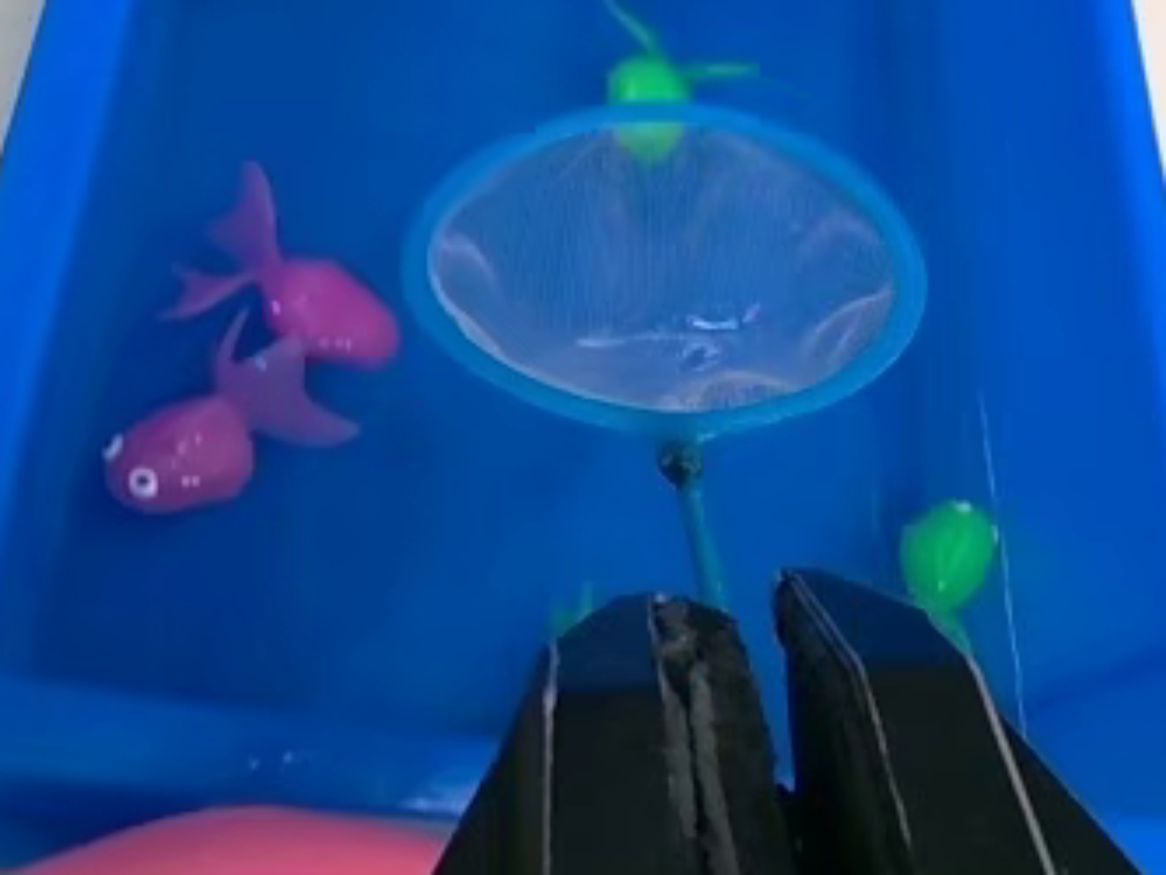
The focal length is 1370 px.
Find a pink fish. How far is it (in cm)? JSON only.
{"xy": [183, 456], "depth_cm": 20.5}
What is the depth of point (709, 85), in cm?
29.7
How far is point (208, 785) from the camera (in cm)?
15.6
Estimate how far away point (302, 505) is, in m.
0.22
